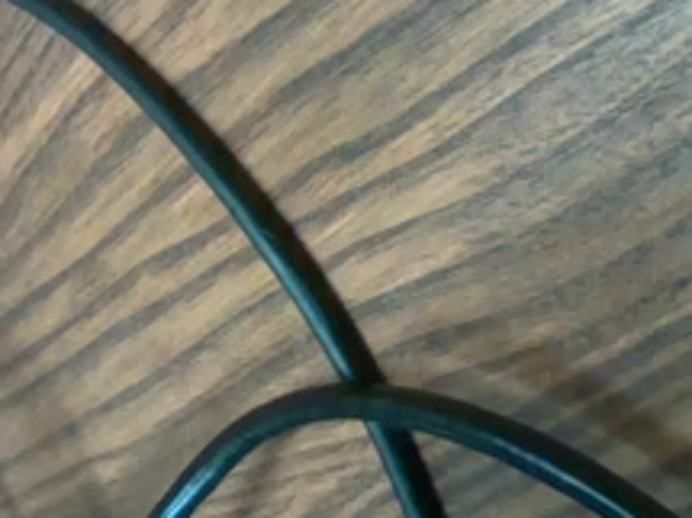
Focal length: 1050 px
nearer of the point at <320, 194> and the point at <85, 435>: the point at <320, 194>
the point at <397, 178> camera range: 0.124 m
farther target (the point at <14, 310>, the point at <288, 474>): the point at <14, 310>
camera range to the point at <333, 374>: 0.142 m
